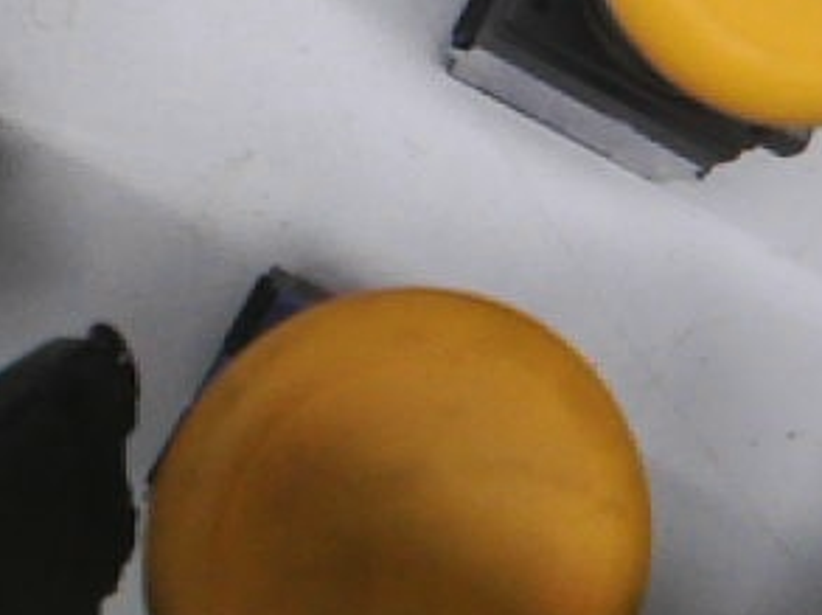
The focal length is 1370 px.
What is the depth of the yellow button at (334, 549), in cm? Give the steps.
True size ~ 3.8 cm
Edge pixels: (147, 549), (649, 549)
Size in pixels = 649 - 147 = 502 px
Depth = focal length * true size / size in pixels = 1370 * 3.8 / 502 = 10.4 cm
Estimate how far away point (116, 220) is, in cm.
17.2
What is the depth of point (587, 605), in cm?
10.7
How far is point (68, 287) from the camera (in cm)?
17.0
